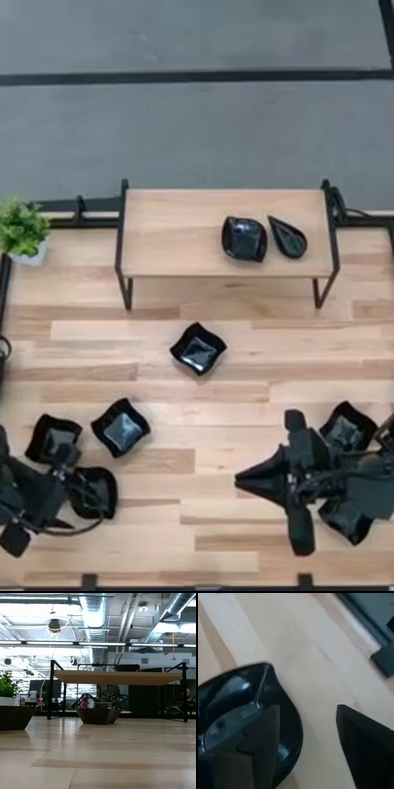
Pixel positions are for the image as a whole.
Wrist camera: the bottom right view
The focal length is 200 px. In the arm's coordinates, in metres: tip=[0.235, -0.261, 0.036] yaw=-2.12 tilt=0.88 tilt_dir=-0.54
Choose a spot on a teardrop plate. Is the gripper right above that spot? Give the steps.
Teardrop plate: pixel (225, 718)
Where the gripper would land: (305, 737)
Offset right in the image ~ -0.057 m
Offset up in the image ~ 0.009 m
Image right, in the arm's axes = (cos(yaw), sin(yaw)) = (cos(-2.12), sin(-2.12)) = (-0.522, -0.853)
Image up, in the arm's axes = (-sin(yaw), cos(yaw)) = (0.853, -0.522)
Move = offset right * image right + offset up * image up = -0.057 * (-0.522, -0.853) + 0.009 * (0.853, -0.522) = (0.037, 0.044) m
New position = tip + move = (0.235, -0.261) + (0.037, 0.044) = (0.272, -0.217) m
Distance to move = sqrt(0.037**2 + 0.044**2) = 0.057 m
Lined up (within 0.02 m)? 0.057 >= 0.02, so no
